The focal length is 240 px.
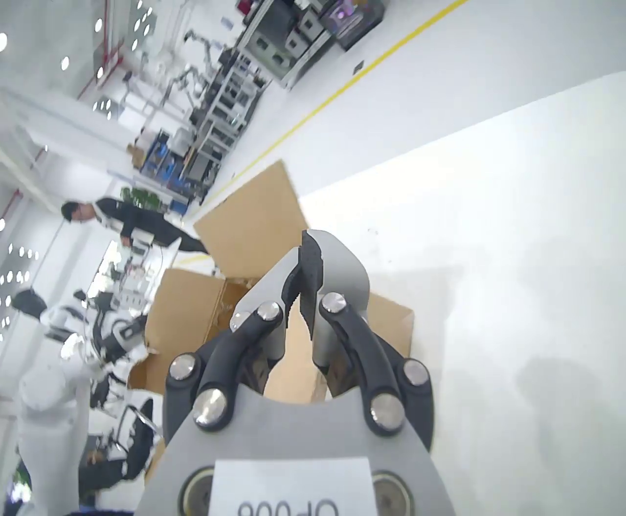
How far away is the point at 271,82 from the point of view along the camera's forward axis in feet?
14.484

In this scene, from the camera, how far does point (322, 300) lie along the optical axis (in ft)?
0.285

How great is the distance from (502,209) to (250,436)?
341mm

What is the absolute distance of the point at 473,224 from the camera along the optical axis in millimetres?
290

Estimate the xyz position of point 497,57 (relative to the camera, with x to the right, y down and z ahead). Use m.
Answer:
(0.907, -0.918, 1.019)

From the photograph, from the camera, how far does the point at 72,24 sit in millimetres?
4008

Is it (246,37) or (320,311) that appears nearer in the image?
(320,311)

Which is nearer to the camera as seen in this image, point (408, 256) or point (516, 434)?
point (516, 434)

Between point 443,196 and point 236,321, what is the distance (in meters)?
0.353

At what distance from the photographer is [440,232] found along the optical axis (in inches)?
12.64

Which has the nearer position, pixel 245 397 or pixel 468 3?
pixel 245 397

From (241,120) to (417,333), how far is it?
17.043 feet

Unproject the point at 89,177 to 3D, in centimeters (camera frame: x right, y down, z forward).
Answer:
(-526.9, -172.2, 537.6)

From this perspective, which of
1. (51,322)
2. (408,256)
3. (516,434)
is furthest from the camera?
(51,322)

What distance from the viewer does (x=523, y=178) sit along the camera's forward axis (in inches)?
10.28

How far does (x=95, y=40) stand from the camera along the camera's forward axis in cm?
471.8

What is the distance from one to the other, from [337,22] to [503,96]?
2.011 meters

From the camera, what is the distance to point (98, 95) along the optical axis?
5.116m

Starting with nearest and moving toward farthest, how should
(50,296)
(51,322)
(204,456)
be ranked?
(204,456)
(51,322)
(50,296)

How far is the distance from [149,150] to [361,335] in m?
6.391

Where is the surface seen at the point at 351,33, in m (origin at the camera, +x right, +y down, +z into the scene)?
(0.428, -2.089, 2.165)

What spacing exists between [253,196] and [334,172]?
1.585 m

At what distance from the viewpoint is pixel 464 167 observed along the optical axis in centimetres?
32.4
